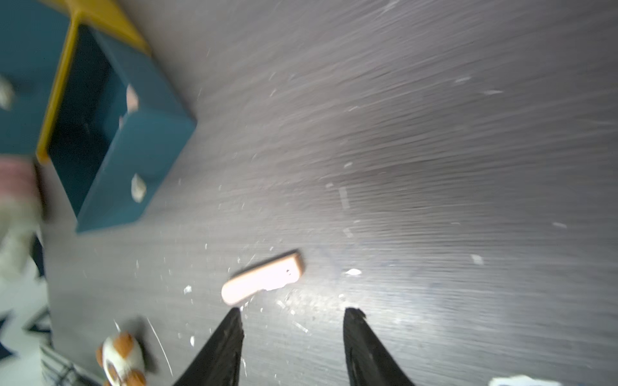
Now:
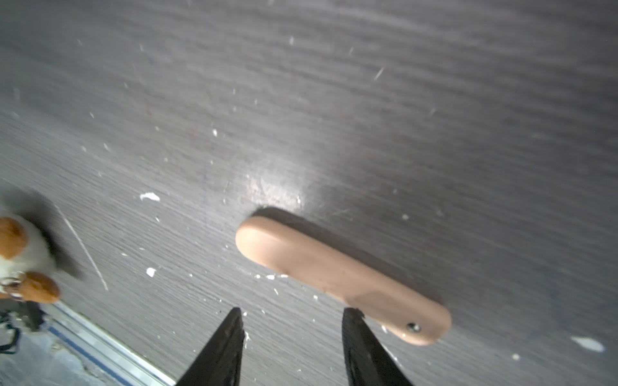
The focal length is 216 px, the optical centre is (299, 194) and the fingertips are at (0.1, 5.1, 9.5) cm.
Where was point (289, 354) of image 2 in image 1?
[266, 363]
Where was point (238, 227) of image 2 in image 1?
[222, 286]
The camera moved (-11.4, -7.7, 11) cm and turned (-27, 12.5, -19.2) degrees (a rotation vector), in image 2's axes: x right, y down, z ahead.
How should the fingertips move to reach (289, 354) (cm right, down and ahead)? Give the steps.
Match in image 1: (266, 363)
Lens distortion: small
Corrected for the turn = (266, 363) rotated by (27, -12.5, 19.2) degrees = (194, 220)
Shift in y = 220 - 354 = -134 px
Pixels from centre = 220 - 194 = 26 px
Depth = (focal length × move down - pixels from centre × move ahead) / shift = (216 × (-7.7) - 26 × 11) / (-134) = (-1663.2 - 286) / (-134) = -1949.2 / (-134) = 14.5 cm
Right of the camera ≈ -0.6 cm
Down from the camera ≈ 10.0 cm
From the fingertips = (right, down, depth) - fingertips = (-0.6, 10.0, 14.5) - (0.1, 5.1, 9.5) = (-0.7, 4.9, 5.0) cm
Between the fingers? no
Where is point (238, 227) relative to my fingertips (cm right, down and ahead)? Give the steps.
Match in image 1: (222, 286)
Lens distortion: small, but non-square pixels can throw off triangulation
Estimated depth ≈ 11.0 cm
Right of the camera = (x - centre x) × depth / focal length = (238 - 299) × 11.0 / 216 = -3.1 cm
Down from the camera = (y - centre y) × depth / focal length = (227 - 194) × 11.0 / 216 = 1.7 cm
From the fingertips = (right, down, depth) - fingertips = (-3.1, 1.7, 11.0) - (0.1, 5.1, 9.5) = (-3.2, -3.4, 1.5) cm
Between the fingers? no
